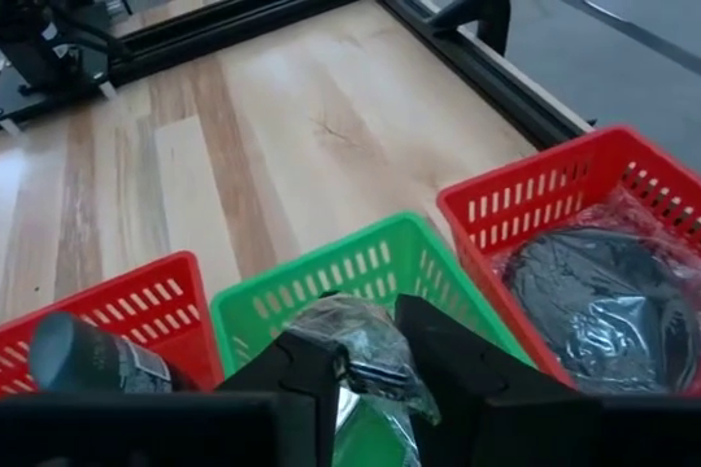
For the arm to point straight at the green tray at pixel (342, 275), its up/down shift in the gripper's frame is 4 cm down.
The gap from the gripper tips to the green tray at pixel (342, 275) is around 11 cm.
